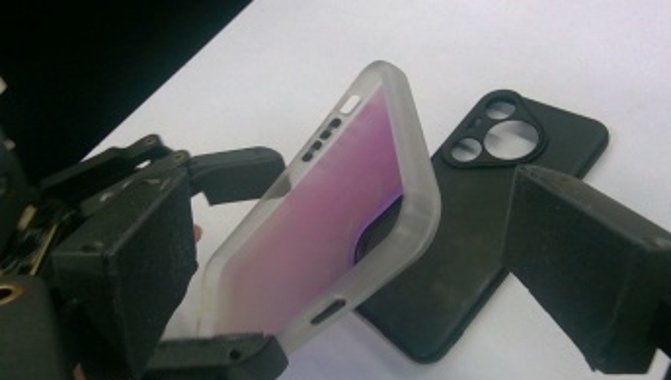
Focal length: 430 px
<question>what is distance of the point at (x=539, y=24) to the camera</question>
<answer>Looks like 30.6 centimeters.</answer>
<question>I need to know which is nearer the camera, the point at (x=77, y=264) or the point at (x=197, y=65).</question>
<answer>Going with the point at (x=77, y=264).</answer>
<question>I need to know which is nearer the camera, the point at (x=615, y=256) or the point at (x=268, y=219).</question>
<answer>Going with the point at (x=615, y=256).</answer>
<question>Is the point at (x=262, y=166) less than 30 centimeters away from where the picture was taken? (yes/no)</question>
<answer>yes</answer>
